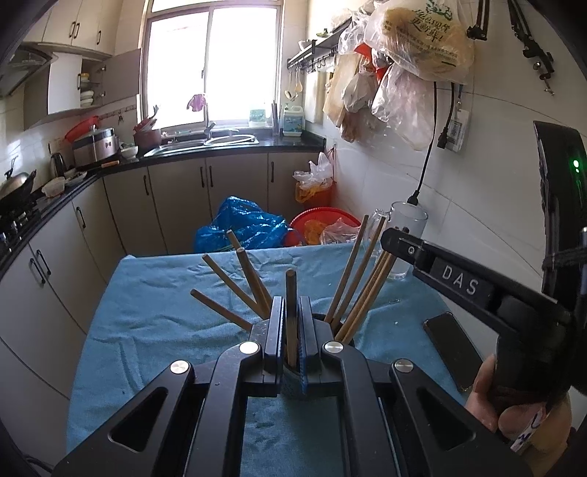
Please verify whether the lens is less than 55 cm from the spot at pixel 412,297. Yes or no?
yes
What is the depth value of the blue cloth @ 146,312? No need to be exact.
33 cm
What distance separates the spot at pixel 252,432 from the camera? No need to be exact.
20 cm
